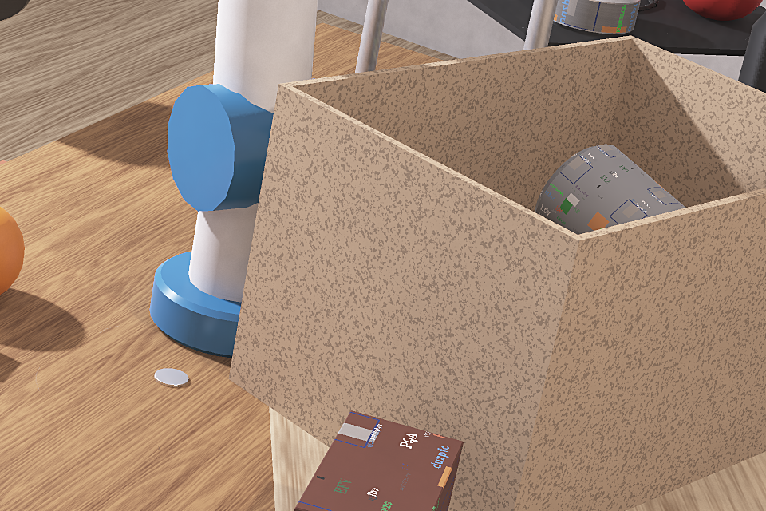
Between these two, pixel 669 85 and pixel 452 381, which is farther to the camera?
pixel 669 85

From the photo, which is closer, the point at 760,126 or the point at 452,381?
the point at 452,381

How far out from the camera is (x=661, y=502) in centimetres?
128.5

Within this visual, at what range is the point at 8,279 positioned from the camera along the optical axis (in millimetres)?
1349

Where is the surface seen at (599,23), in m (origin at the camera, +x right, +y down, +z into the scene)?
(0.181, -0.193, 1.589)

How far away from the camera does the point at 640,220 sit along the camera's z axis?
1139 millimetres

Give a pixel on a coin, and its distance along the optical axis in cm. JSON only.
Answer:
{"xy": [171, 378], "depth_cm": 131.6}

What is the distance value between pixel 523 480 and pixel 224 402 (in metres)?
0.244

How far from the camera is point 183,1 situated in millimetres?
5022

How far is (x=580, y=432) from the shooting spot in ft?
3.876

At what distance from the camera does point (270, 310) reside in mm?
1290

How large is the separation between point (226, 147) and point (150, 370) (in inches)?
6.48

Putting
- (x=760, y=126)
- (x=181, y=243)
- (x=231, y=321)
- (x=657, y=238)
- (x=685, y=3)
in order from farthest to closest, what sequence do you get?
1. (x=685, y=3)
2. (x=181, y=243)
3. (x=760, y=126)
4. (x=231, y=321)
5. (x=657, y=238)

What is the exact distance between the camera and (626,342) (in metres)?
1.177

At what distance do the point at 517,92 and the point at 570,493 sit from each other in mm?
352

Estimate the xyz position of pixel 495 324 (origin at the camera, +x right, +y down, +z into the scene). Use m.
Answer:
(0.068, 0.042, 1.147)

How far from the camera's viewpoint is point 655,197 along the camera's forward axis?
1.288 meters

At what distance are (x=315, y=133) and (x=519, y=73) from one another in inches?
9.58
